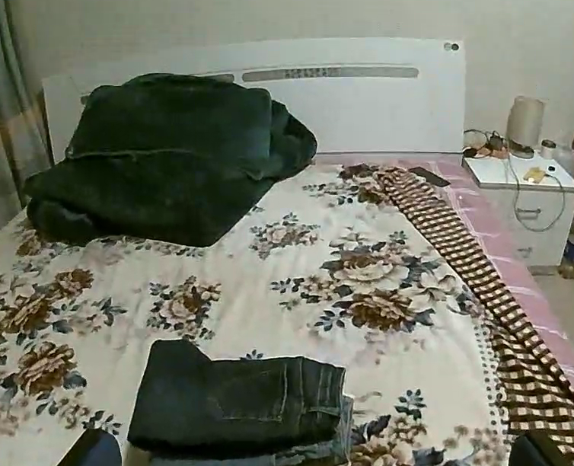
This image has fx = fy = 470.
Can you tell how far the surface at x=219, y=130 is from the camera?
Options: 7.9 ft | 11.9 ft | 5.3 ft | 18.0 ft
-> 5.3 ft
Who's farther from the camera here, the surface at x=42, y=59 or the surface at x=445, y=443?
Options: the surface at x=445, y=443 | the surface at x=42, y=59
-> the surface at x=42, y=59
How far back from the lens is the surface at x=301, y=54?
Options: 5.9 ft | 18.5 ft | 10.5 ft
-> 5.9 ft
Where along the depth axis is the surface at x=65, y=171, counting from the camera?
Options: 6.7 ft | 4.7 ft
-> 4.7 ft
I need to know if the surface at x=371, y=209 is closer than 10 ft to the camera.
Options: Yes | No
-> Yes
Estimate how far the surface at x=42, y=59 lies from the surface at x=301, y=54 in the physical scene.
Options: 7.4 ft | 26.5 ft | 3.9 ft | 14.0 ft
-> 3.9 ft
